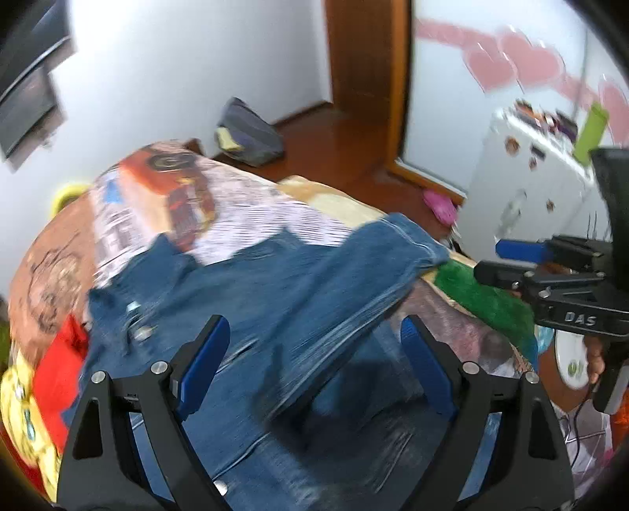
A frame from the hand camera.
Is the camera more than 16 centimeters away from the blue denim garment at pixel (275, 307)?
yep

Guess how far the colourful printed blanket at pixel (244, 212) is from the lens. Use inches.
around 14.6 inches

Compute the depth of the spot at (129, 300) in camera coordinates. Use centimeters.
around 24.3 centimeters

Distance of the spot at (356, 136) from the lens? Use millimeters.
around 1555 millimeters

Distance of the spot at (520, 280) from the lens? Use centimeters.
around 11.8 centimeters

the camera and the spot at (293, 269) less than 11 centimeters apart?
nope

